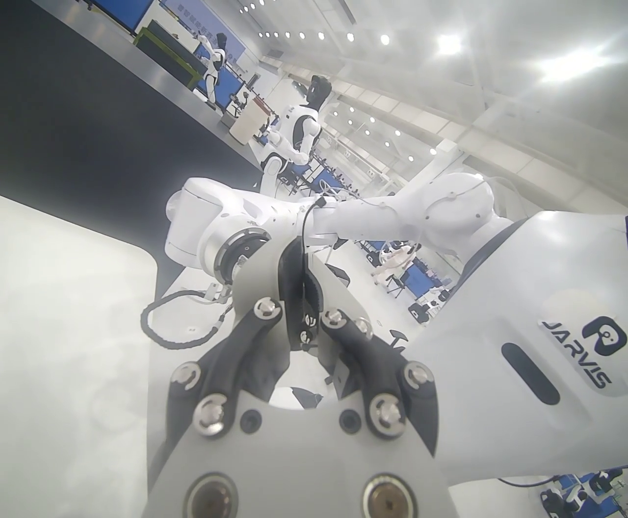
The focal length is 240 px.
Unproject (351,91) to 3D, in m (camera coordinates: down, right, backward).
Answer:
(-5.129, 1.408, -7.019)

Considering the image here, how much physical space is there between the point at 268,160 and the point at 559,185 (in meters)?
5.41

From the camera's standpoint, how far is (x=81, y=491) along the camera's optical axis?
0.22 metres

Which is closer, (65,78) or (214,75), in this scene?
(65,78)

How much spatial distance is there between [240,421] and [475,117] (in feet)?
24.57

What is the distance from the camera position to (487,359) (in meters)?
0.27

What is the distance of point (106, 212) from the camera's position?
0.69 m

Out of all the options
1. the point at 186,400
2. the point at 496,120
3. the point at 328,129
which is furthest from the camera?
the point at 328,129

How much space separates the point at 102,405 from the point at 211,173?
644mm

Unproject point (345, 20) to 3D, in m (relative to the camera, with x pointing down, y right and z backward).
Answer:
(-6.305, 1.059, -5.823)

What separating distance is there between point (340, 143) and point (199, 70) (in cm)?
504.1

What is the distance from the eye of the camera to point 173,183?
2.320 ft

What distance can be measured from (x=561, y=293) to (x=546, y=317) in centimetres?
3.1

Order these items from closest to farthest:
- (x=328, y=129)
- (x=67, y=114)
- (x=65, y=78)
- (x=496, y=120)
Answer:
1. (x=65, y=78)
2. (x=67, y=114)
3. (x=496, y=120)
4. (x=328, y=129)

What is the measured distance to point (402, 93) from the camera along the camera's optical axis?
6.60m

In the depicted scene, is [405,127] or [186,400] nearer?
[186,400]

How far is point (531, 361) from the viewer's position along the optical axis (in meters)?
0.23

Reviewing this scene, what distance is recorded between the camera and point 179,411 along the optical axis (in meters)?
0.06

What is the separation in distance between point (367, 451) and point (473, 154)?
7.14 metres

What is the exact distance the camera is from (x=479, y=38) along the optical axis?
377.1cm

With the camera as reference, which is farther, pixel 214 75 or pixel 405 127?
pixel 405 127

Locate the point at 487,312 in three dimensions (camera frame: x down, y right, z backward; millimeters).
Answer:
(64, 219, -273)

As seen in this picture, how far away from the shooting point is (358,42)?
6.21 m
